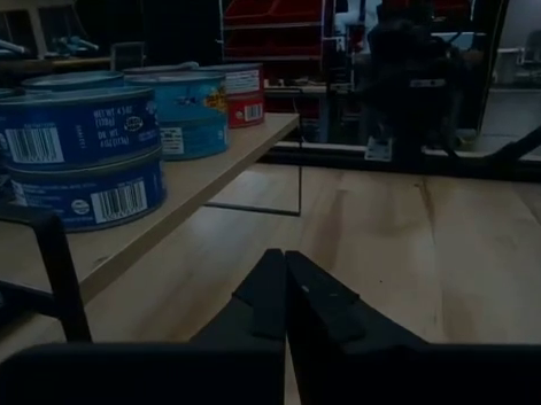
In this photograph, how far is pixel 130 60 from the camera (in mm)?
2910

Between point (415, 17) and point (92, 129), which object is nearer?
point (92, 129)

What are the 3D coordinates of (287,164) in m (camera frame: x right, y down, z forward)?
(0.034, -0.077, 0.762)

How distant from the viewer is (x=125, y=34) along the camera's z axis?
11.949 feet

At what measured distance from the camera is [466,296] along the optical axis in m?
0.360

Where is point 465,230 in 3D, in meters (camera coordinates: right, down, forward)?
(0.251, 0.036, 0.486)

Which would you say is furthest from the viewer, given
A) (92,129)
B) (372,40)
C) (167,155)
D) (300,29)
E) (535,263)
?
(300,29)

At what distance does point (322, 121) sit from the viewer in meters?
3.151

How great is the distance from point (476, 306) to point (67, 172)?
353mm

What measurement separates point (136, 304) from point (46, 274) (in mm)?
220

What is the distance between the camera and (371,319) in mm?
66

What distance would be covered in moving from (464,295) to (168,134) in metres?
0.312

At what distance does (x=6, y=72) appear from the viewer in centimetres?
337.4

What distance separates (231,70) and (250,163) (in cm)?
13.1

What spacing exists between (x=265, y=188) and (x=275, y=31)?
10.346ft

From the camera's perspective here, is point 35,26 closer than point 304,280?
No

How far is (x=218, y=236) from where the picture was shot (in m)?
0.480

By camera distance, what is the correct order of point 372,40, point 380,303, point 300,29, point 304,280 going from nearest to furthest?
point 304,280
point 380,303
point 372,40
point 300,29

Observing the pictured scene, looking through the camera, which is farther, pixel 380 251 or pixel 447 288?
pixel 380 251

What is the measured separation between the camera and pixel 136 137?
0.624 ft

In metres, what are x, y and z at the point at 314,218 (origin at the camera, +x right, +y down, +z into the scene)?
(0.060, 0.023, 0.522)

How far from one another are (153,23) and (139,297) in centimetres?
363.7

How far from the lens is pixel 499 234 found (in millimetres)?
472
